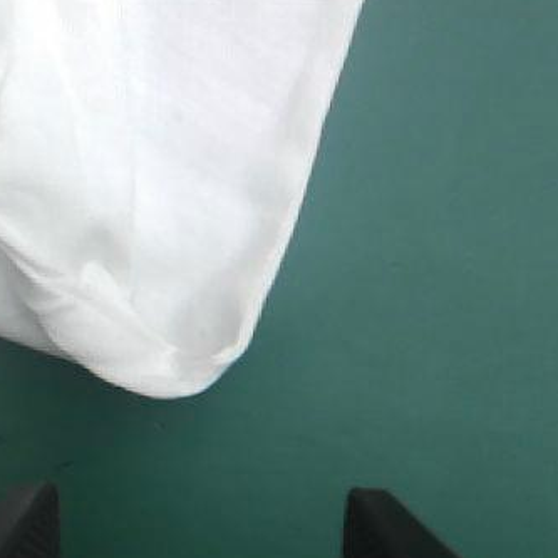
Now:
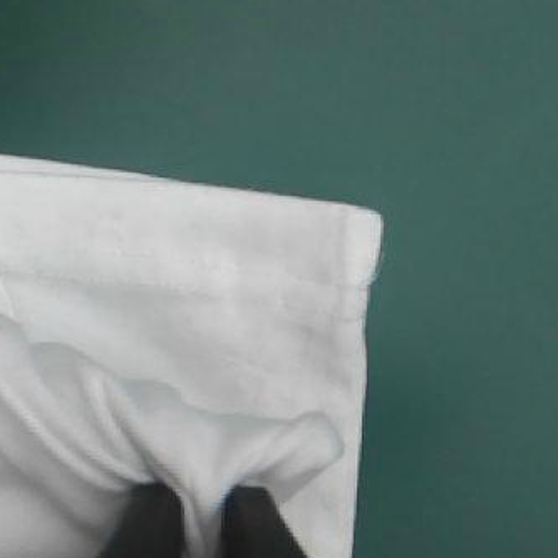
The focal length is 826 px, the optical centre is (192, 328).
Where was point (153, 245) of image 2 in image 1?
out of view
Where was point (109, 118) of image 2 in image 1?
out of view
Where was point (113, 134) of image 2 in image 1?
out of view
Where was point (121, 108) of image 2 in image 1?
out of view
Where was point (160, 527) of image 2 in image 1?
on the gripper
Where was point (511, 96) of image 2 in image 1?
out of view
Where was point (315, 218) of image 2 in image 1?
out of view
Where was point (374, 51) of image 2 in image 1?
out of view
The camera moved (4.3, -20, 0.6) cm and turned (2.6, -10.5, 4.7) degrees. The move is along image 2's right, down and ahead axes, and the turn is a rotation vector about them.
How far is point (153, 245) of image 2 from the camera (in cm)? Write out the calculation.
Match in image 1: out of view, so can't triangulate
Depth ≈ 17.3 cm
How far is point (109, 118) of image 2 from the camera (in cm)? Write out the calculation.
Match in image 1: out of view, so can't triangulate
Depth ≈ 18.6 cm
